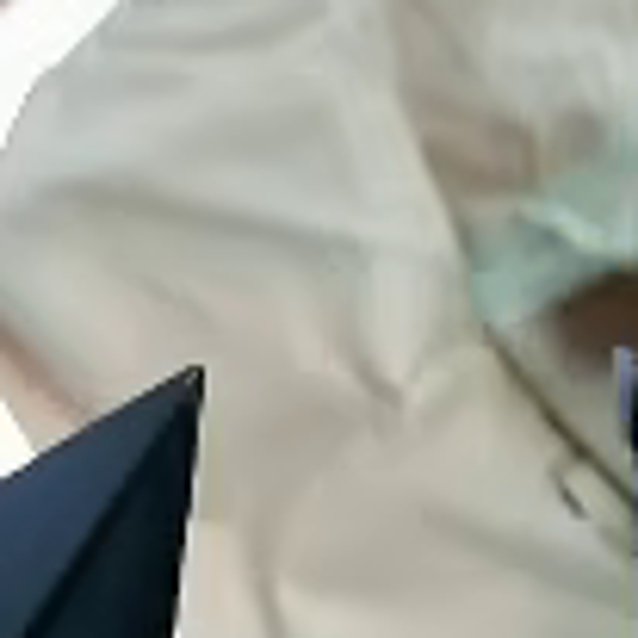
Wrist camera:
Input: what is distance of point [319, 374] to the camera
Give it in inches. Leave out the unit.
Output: 16.6
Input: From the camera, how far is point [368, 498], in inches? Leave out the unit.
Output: 16.4
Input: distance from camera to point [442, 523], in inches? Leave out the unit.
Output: 16.3
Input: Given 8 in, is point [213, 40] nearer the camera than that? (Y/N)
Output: N.
